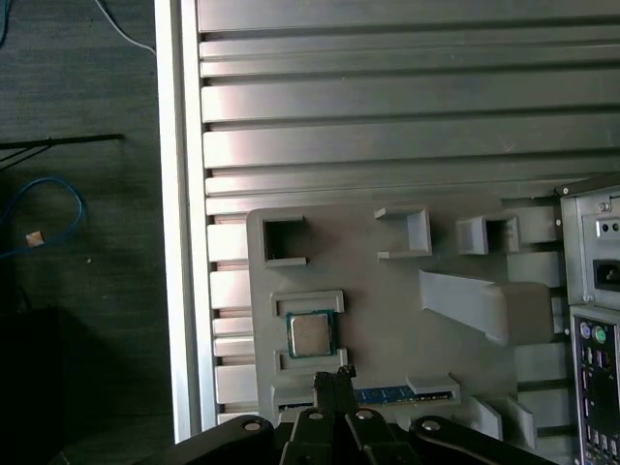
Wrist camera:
> depth check: the tall grey ramp block at column 480, row 303 vs the ribbed metal table at column 387, row 97, which is farther
It would be the ribbed metal table.
> Need depth of the long green-blue memory stick at column 398, row 393 from the camera. Roughly is fine.
The camera is 31 cm from the long green-blue memory stick at column 398, row 393.
> Work out how far point column 111, row 443 is from the camera's viewpoint. Roughly is fine.
About 115 cm from the camera.
> Depth estimate for the cpu at column 310, row 336, please. Roughly is fine.
Roughly 31 cm.
> Say the depth of the grey holder plate at column 387, row 320. Roughly is fine.
It's roughly 32 cm from the lens.
> Tell me the distance from the viewpoint to point column 459, row 120. Roughly is fine.
It's roughly 34 cm from the lens.
> whether point column 154, row 176 is farther from the viewer than point column 538, row 193
Yes
